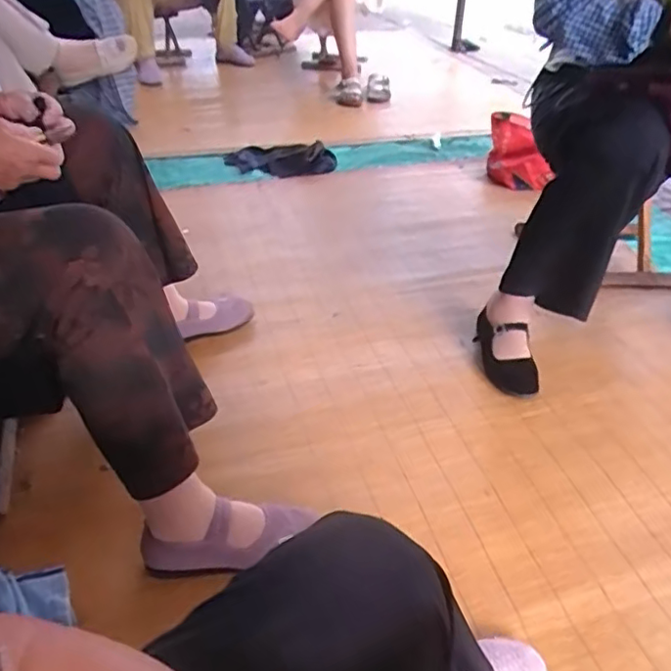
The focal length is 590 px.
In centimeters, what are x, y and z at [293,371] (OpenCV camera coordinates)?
(-7.7, 6.6, 108.9)

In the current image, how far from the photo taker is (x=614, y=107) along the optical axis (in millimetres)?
870

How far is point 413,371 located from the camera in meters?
1.087

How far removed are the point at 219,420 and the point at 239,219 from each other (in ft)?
2.421

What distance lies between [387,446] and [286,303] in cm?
43.2

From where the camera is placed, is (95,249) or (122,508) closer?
(95,249)

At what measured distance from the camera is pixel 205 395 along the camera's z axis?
0.739 meters

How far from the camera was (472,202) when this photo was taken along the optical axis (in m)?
1.674

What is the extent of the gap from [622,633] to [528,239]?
0.619m

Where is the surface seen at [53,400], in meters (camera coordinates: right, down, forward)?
(-0.385, 0.089, 0.807)

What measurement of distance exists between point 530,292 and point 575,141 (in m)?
0.264

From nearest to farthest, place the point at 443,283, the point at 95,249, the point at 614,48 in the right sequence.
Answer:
the point at 95,249 → the point at 614,48 → the point at 443,283

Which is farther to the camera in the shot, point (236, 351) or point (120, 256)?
point (236, 351)

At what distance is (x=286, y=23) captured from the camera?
253.8 cm

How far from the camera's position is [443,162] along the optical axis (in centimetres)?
186.6

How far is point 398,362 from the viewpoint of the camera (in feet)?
3.635

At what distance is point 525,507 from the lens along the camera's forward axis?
33.34 inches

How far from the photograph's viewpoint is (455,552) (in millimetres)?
794

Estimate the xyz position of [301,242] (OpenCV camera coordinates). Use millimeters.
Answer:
(-83, -230, 1458)

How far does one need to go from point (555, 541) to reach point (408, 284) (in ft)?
2.177

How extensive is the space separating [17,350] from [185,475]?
0.226 m

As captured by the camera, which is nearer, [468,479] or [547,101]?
[468,479]

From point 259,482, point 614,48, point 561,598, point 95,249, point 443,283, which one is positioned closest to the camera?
point 95,249
